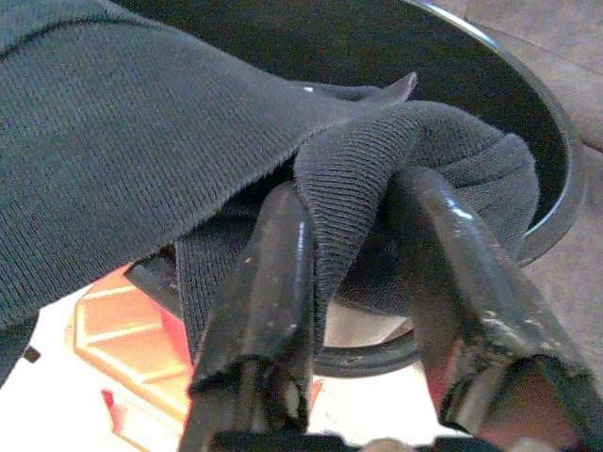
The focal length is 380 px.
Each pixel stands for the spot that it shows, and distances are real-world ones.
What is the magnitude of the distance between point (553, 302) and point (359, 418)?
37.4 centimetres

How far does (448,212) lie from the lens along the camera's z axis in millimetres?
70

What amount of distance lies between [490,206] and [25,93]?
12.7cm

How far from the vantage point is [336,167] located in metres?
0.086

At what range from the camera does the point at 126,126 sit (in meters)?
0.092

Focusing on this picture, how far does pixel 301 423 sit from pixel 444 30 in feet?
1.089

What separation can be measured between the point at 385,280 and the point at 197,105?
70 mm

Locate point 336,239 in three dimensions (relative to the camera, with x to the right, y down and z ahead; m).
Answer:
(0.008, 0.004, 0.081)

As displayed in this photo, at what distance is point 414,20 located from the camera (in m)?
0.319

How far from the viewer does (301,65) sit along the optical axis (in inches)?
14.50

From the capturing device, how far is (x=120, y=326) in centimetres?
40.8

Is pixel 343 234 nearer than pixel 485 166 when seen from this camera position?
Yes

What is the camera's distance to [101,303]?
42.0 cm

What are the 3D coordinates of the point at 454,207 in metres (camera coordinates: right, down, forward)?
(0.029, -0.002, 0.071)

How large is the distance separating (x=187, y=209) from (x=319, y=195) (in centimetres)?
3.1

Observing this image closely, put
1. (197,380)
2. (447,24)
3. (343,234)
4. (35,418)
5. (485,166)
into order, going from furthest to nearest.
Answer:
(35,418), (447,24), (485,166), (343,234), (197,380)

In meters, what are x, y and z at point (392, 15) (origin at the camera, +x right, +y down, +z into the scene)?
(0.078, -0.176, 0.325)

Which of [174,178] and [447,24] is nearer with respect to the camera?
[174,178]

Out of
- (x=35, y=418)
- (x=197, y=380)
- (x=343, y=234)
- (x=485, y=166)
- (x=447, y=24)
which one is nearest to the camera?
(x=197, y=380)

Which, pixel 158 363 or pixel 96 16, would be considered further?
pixel 158 363

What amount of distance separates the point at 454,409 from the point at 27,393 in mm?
939

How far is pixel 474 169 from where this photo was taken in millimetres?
108

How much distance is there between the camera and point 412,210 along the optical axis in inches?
3.09
